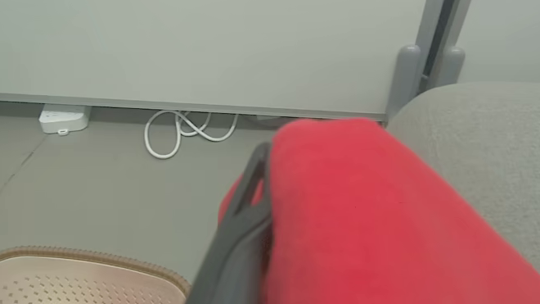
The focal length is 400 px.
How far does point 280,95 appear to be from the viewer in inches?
31.61

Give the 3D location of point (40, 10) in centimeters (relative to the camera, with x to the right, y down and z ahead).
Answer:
(-41.4, -25.5, 72.3)

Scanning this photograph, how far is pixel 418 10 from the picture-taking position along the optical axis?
2.151ft

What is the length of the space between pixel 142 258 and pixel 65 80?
41.3 cm

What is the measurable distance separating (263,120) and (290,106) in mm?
112

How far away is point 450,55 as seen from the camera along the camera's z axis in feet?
2.294

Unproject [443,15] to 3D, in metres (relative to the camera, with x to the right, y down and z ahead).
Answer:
(0.299, -0.237, 0.666)

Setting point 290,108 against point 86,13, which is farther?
point 290,108

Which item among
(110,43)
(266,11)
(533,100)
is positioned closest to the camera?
(533,100)

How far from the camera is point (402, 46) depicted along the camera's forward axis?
2.309 feet

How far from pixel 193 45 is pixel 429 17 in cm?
42.5

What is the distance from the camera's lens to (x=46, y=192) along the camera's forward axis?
772mm

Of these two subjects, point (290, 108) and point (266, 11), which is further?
point (290, 108)

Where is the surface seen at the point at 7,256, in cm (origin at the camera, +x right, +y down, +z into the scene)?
(-31.4, 12.4, 49.4)

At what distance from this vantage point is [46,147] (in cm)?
85.9

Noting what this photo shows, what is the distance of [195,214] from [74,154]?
31.2 centimetres

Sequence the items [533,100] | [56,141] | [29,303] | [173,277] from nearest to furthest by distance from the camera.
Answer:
1. [533,100]
2. [173,277]
3. [29,303]
4. [56,141]

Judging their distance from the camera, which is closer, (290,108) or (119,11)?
(119,11)

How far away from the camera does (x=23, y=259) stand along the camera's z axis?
501 millimetres

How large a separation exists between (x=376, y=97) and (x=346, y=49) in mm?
126

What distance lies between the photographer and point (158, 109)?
857 millimetres

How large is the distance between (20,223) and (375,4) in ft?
2.365

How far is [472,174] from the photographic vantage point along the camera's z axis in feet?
1.064
